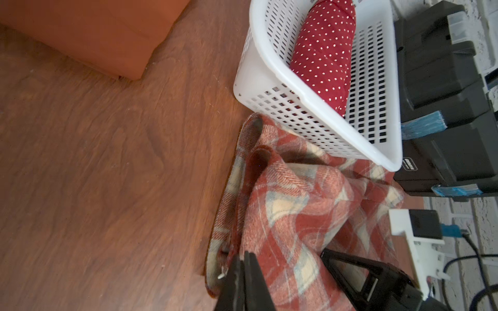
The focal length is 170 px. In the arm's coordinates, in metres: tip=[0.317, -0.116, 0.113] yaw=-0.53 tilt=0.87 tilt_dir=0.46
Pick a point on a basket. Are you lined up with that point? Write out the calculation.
Basket: pixel (270, 90)
Where the gripper would land, going straight down: (191, 232)
Gap right in the picture ≈ 0.049 m
Gap up in the picture ≈ 0.130 m
Picture right, in the arm's axes = (cos(yaw), sin(yaw)) = (cos(-0.53), sin(-0.53)) = (0.863, -0.506)
Picture up, in the arm's axes = (-sin(yaw), cos(yaw)) = (0.506, 0.863)
Move = gap right × picture right + gap up × picture up = 0.049 × (0.863, -0.506) + 0.130 × (0.506, 0.863) = (0.108, 0.087) m
Goal = tip + move = (0.317, -0.116) + (0.108, 0.087) = (0.425, -0.029) m
Length of the move = √(0.108² + 0.087²) = 0.139 m
Lined up (within 0.02 m)? 0.139 ≥ 0.02, so no
